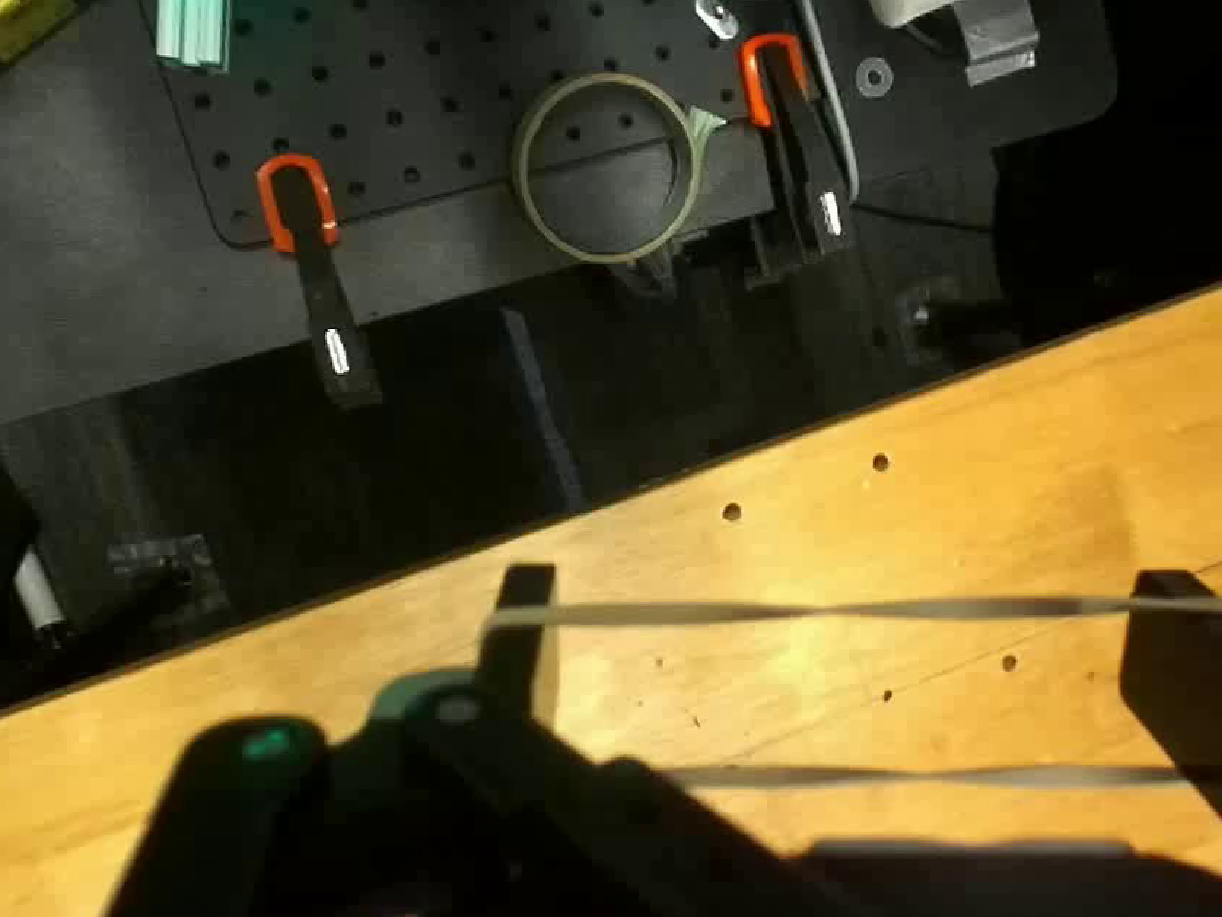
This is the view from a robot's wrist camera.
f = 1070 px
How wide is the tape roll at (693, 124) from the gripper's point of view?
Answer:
9.0 cm
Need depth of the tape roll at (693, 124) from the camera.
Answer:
51.1 cm
